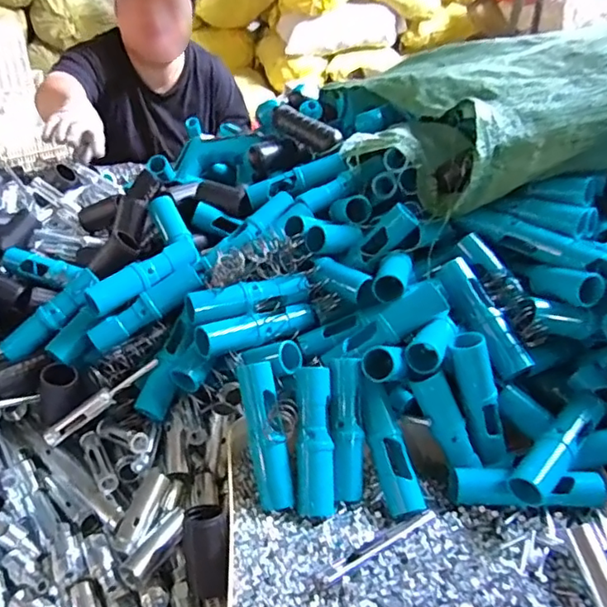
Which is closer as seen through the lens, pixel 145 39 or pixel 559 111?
pixel 559 111

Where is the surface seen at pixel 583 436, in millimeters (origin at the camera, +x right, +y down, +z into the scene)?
(237, 115, 502)

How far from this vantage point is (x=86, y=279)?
0.558 meters

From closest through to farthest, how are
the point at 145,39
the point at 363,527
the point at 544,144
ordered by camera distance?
the point at 363,527 < the point at 544,144 < the point at 145,39

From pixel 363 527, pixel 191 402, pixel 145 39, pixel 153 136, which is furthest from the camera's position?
pixel 153 136

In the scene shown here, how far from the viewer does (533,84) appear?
2.146 feet

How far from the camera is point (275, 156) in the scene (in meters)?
0.741

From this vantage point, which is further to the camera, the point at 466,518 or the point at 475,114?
the point at 475,114

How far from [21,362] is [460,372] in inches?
16.45

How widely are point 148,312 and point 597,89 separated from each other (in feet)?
1.638

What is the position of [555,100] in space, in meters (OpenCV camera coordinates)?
(0.250, -0.203, 0.605)

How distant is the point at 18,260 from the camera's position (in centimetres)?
61.9

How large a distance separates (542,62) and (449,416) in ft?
1.528

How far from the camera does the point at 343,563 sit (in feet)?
1.365

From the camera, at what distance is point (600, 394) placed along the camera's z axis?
1.752ft

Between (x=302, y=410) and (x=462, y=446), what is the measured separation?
0.479 feet

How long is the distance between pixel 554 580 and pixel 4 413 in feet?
1.678

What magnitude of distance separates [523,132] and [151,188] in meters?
0.442

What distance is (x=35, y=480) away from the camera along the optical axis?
1.667 ft

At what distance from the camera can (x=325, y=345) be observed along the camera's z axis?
527mm

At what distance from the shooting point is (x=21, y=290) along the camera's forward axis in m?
0.615

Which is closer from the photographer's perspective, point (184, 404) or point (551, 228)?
point (184, 404)

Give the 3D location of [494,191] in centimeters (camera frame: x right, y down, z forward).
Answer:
(18.3, -10.8, 57.7)
